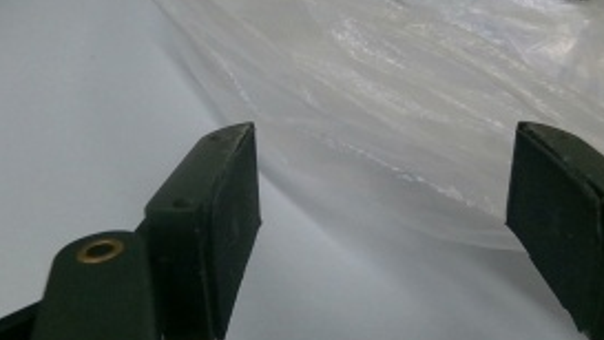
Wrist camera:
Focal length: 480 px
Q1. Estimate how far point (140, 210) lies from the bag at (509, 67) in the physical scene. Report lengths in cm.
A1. 14.8 cm

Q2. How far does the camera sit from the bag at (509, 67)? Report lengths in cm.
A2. 15.9 cm

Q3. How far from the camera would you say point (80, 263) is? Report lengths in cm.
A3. 7.1 cm

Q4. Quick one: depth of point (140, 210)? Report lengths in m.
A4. 0.195 m

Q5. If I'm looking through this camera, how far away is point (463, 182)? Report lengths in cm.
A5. 15.7 cm

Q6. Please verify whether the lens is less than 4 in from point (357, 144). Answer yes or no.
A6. no

